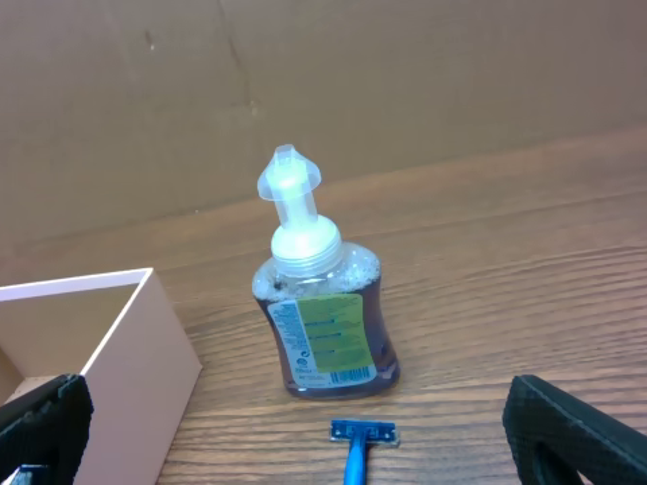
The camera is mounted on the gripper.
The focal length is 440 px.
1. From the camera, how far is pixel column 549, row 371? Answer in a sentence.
Seen from the camera, pixel column 549, row 371 lies at a depth of 29.6 centimetres.
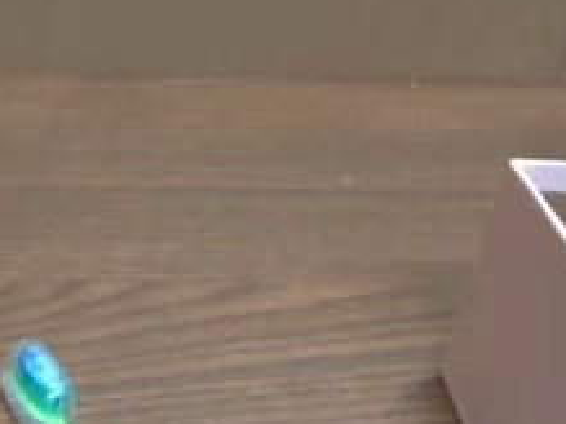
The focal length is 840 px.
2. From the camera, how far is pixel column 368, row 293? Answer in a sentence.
Seen from the camera, pixel column 368, row 293 lies at a depth of 42.8 centimetres.
